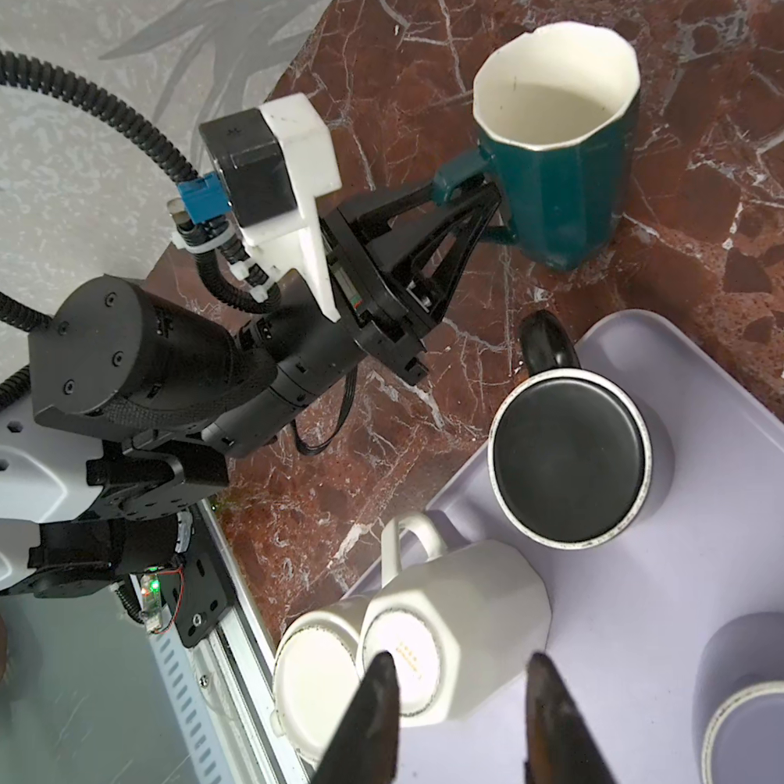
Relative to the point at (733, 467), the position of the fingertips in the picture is lower.
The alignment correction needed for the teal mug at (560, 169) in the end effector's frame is 4.9 centimeters to the right and 5.6 centimeters up.
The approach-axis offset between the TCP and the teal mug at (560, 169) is 21.2 centimeters.
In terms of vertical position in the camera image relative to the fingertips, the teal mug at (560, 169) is further up.
